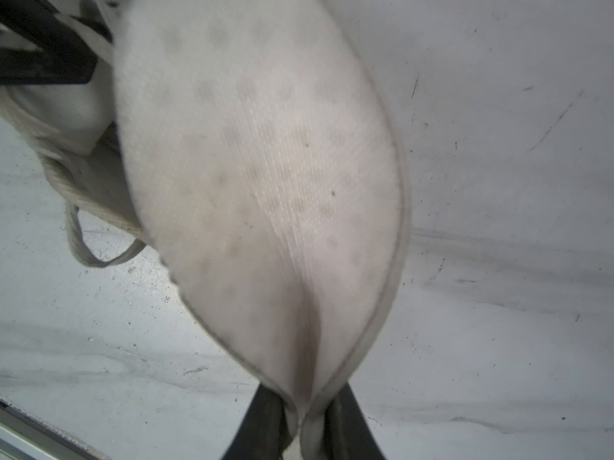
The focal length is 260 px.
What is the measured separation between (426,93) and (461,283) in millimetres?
141

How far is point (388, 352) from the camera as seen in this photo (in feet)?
0.68

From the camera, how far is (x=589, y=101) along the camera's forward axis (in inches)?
8.09

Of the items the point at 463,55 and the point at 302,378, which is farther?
the point at 463,55

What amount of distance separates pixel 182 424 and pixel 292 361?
19.4 cm

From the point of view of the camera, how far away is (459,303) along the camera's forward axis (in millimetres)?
208

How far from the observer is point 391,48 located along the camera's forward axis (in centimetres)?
19.8

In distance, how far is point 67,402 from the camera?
20.1cm

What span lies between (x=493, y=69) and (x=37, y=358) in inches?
16.29

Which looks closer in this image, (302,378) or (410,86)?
(302,378)

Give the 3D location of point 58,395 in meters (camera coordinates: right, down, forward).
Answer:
(-0.197, 0.122, 0.201)

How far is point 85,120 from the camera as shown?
12.4cm

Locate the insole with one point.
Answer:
(263,179)

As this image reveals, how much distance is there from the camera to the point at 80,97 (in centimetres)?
11.9

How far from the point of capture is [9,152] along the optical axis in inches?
7.57

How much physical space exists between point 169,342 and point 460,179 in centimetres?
25.8

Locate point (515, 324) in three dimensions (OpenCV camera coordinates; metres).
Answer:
(0.167, 0.071, 0.210)
